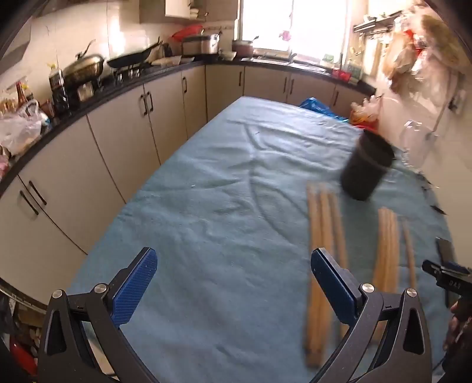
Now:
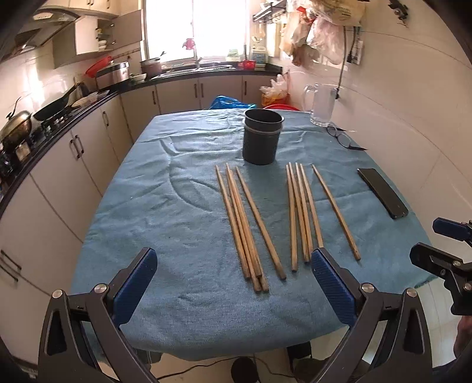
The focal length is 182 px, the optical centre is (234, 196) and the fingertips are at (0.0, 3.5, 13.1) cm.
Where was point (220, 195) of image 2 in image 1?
[308, 225]
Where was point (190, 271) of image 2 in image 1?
[241, 318]
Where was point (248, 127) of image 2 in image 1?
[362, 150]
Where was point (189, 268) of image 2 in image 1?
[242, 314]
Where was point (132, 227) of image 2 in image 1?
[184, 229]
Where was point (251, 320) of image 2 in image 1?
out of view
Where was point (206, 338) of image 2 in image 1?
out of view
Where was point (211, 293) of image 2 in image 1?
[257, 355]
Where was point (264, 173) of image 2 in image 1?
[357, 212]
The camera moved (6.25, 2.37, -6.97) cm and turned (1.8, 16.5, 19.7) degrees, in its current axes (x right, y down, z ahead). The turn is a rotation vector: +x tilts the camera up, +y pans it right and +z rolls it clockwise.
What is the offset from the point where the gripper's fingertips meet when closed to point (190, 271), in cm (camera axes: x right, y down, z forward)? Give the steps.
In image 1: (241, 318)
Lens distortion: too large to triangulate
Depth ≈ 21.1 cm
Right of the camera ≈ -5.5 cm
Down from the camera ≈ 9.5 cm
Offset = (right, down, depth) - fingertips = (-5.5, 9.5, 21.1) - (0.0, 3.5, 13.1) = (-5.5, 6.0, 8.0) cm
Would closing now pinch that exact spot? no
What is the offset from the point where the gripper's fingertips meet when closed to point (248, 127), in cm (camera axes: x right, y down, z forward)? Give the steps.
In image 1: (362, 150)
Lens distortion: too large to triangulate
Depth ≈ 33.1 cm
Right of the camera ≈ 2.6 cm
Down from the camera ≈ -13.4 cm
Offset = (right, down, depth) - fingertips = (2.6, -13.4, 33.1) - (0.0, 3.5, 13.1) = (2.6, -16.9, 20.0) cm
Would closing now pinch that exact spot? no
